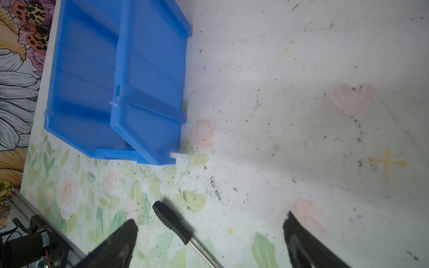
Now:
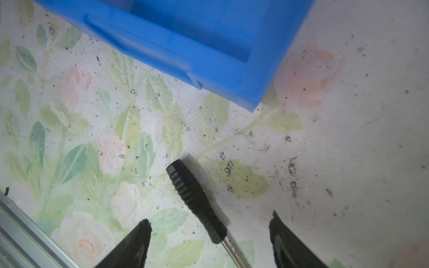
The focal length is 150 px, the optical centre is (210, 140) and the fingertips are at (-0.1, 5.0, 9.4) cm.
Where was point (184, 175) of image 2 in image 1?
[160, 208]
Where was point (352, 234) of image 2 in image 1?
[258, 211]
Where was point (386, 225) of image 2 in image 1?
[272, 197]
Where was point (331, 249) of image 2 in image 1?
[251, 226]
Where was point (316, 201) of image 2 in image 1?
[231, 197]
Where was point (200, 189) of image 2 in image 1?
[173, 214]
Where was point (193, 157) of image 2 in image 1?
[167, 196]
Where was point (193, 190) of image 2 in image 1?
[167, 215]
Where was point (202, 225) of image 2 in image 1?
[177, 235]
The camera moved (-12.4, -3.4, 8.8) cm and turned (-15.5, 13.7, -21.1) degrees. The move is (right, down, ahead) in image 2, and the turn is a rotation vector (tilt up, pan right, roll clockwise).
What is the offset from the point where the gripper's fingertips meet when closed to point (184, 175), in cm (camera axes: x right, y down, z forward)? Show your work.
In image 1: (160, 208)
Lens distortion: small
Without the rotation = (160, 208) rotated by (15.5, -13.7, 21.1) degrees = (106, 140)
Disparity in x = 106 - 184 = -78 px
Pixels from centre = 106 - 210 = -104 px
Depth = (focal length * move right - pixels from centre * move ahead) / disparity = (150 * (-12.4) - (-104) * 8.8) / (-78) = (-1860 - (-915.2)) / (-78) = -944.8 / (-78) = 12.1 cm
Right of the camera ~ -2.1 cm
Down from the camera ~ 2.6 cm
Offset = (right, down, depth) - fingertips = (-2.1, 2.6, 12.1) - (-0.1, 5.0, 9.4) = (-2.0, -2.4, 2.7) cm
If I closed now, would that point be between the fingertips? no
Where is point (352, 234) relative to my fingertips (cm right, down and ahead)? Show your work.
In image 1: (258, 211)
Lens distortion: small
Without the rotation = (258, 211) rotated by (15.5, -13.7, 21.1) degrees = (200, 170)
Disparity in x = 200 - 352 = -152 px
Pixels from centre = 200 - 210 = -10 px
Depth = (focal length * move right - pixels from centre * move ahead) / disparity = (150 * (-12.4) - (-10) * 8.8) / (-152) = (-1860 - (-88)) / (-152) = -1772 / (-152) = 11.7 cm
Right of the camera ~ 11.1 cm
Down from the camera ~ 6.9 cm
Offset = (right, down, depth) - fingertips = (11.1, 6.9, 11.7) - (-0.1, 5.0, 9.4) = (11.2, 1.9, 2.3) cm
If I closed now, would that point be between the fingertips? no
